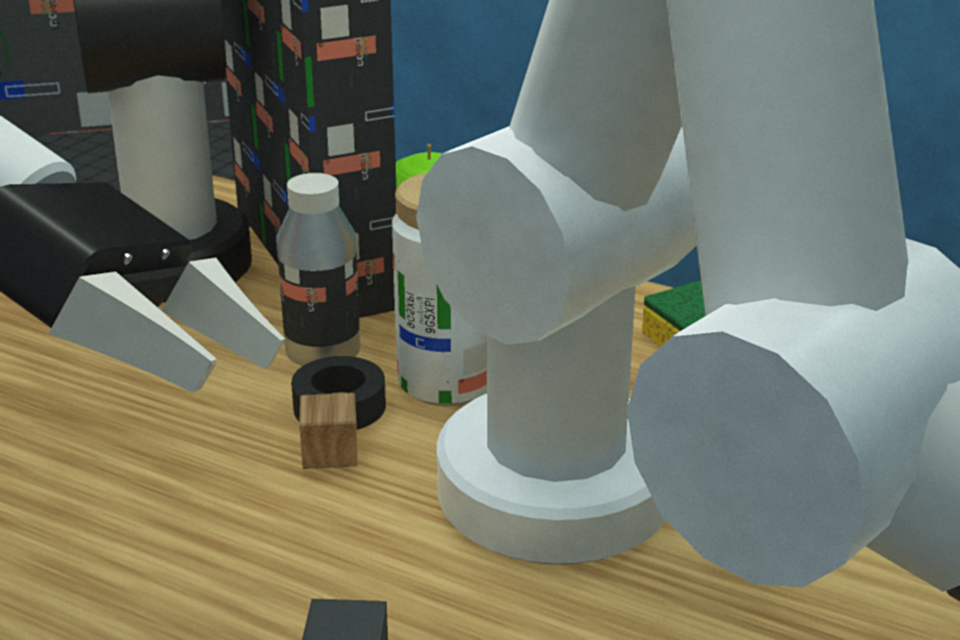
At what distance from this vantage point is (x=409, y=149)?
145.0 cm

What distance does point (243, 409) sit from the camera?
2.777 ft

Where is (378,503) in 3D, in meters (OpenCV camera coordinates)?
(-0.054, 0.098, 0.766)

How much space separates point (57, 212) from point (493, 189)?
18.8 cm

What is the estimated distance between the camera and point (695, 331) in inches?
19.11

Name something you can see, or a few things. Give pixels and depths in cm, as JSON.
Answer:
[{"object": "bottle", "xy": [317, 273], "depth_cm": 85.5}]

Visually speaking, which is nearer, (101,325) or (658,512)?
(101,325)

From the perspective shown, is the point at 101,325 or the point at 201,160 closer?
the point at 101,325

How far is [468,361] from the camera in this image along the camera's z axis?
83.1cm

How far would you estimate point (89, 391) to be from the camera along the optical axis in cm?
86.4

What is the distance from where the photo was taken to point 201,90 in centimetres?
93.7

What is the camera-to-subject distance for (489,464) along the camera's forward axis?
0.737m

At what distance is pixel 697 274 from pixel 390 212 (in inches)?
19.96

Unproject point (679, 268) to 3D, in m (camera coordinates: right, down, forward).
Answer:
(0.188, -0.049, 1.355)

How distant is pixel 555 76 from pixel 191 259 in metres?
0.406

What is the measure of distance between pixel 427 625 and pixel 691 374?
25.0 cm

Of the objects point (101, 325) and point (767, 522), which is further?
point (101, 325)

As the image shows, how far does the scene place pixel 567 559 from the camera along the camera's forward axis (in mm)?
715
